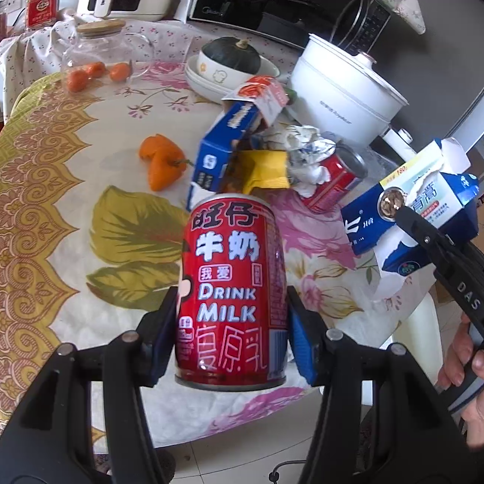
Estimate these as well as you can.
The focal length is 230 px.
I'm about to grab the upright red milk can at pixel (237, 282). How wide is it? Tell me briefly.
Answer:
4.6 centimeters wide.
Which has the larger depth value, the upright red milk can at pixel (237, 282) or the flowered table at pixel (54, 208)? Answer in a sentence.
Answer:
The flowered table is farther.
which one closer to camera, the yellow wrapper at pixel (267, 171) or the blue snack box at pixel (218, 149)? Tell me briefly.
Answer:
Looks like the blue snack box.
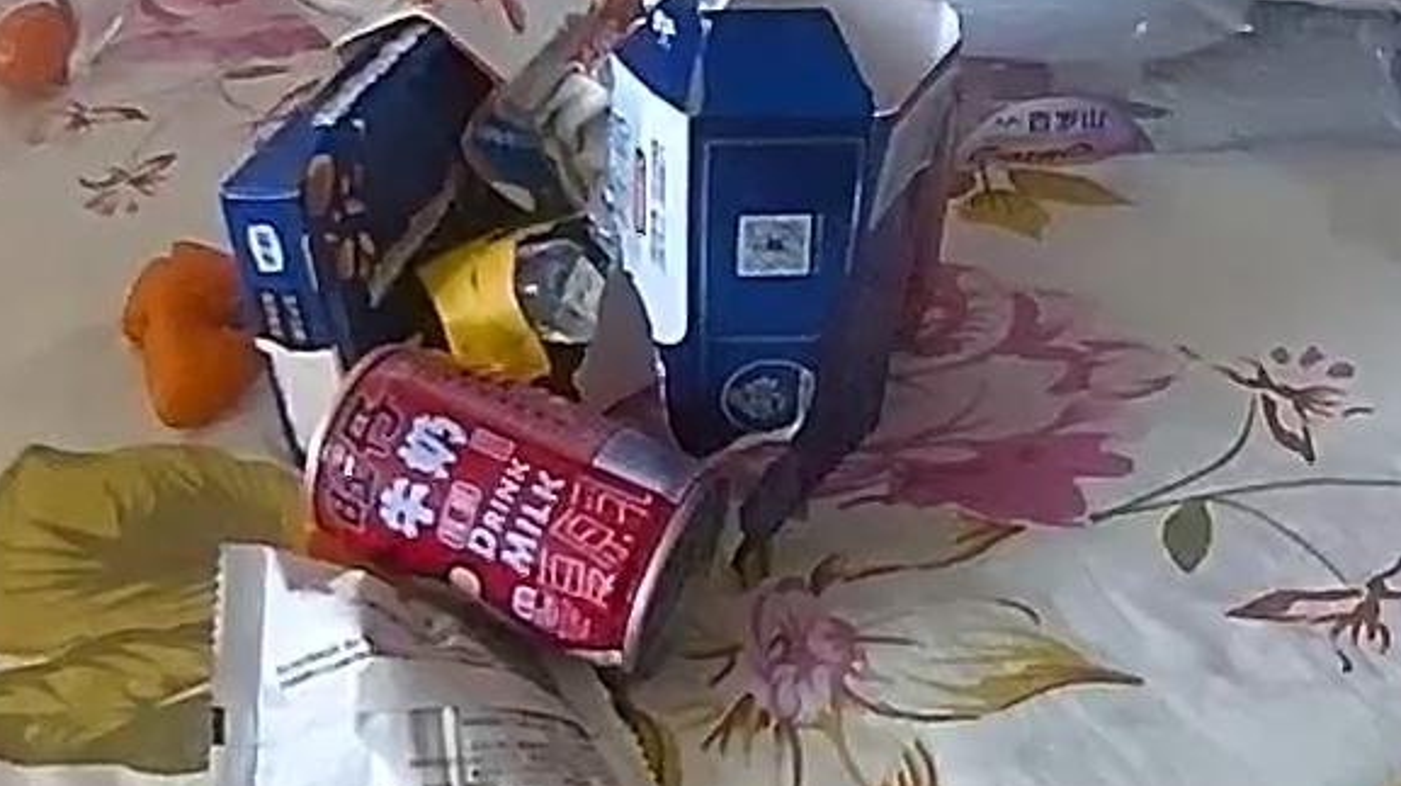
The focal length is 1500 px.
I'm about to grab the red drink can at pixel (513, 498). How wide is it? Tell me briefly.
Answer:
4.9 centimeters wide.
Which has the larger depth value, the red drink can at pixel (513, 498) or the floral-cloth table at pixel (1164, 590)? Answer in a sentence.
Answer:
The floral-cloth table is farther.
